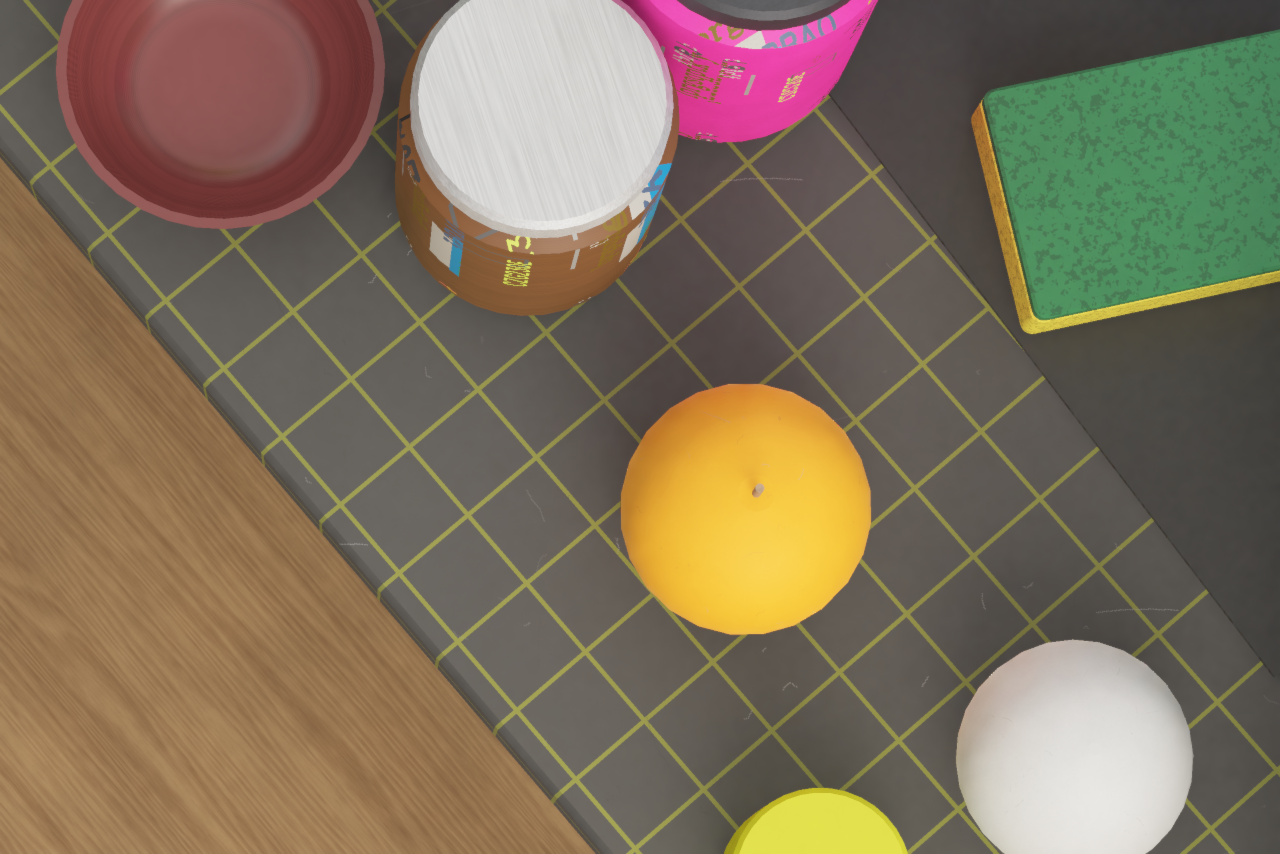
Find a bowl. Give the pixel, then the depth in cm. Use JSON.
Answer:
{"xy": [220, 101], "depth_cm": 124.8}

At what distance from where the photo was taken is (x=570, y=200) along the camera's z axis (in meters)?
1.13

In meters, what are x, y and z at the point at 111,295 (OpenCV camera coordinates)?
(-0.235, -0.058, 1.895)

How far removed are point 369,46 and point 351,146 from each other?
0.100 feet

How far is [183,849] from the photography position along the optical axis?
1.86m

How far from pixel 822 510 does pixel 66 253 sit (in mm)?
783

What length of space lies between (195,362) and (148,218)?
0.04 meters

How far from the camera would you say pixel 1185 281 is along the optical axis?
1231 millimetres

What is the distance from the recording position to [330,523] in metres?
1.24

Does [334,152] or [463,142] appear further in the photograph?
[334,152]

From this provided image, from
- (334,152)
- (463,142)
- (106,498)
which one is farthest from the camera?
(106,498)

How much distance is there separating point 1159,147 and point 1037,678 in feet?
0.54

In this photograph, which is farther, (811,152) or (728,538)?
(811,152)

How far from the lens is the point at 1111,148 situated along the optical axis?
1.24 metres

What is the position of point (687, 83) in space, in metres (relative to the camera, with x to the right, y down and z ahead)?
(0.013, -0.096, 1.191)

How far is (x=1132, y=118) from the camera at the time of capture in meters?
1.24

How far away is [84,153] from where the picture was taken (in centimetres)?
122.0

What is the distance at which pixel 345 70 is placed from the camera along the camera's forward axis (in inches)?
48.92
